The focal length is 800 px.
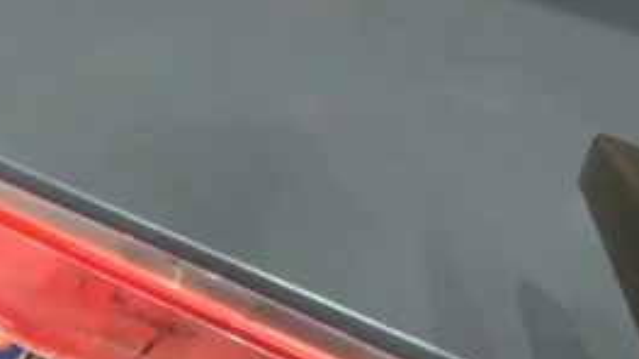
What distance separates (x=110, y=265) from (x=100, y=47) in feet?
0.176

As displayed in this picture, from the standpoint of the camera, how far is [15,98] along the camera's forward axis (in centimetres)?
16.8

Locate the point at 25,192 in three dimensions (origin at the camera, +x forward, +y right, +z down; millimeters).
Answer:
(157, -60, 3)

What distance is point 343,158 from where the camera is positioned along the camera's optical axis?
172 millimetres

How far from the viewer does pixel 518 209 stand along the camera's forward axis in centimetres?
17.1

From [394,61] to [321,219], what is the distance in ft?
0.155

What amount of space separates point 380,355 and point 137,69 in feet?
0.272

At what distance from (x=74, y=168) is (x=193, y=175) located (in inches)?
0.98

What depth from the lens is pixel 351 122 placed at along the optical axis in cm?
17.7

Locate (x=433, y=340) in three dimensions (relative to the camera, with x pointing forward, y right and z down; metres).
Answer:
(0.152, 0.021, 0.030)

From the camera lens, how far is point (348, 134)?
0.175 metres

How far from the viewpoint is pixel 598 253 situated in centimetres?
16.8

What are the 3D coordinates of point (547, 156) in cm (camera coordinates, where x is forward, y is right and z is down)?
(17.9, 4.9, -0.5)

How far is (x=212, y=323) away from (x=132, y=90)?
0.056m

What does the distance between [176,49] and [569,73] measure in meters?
0.092

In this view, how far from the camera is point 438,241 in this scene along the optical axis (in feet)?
0.538

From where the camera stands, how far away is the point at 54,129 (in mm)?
165

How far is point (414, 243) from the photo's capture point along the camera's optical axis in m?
0.163
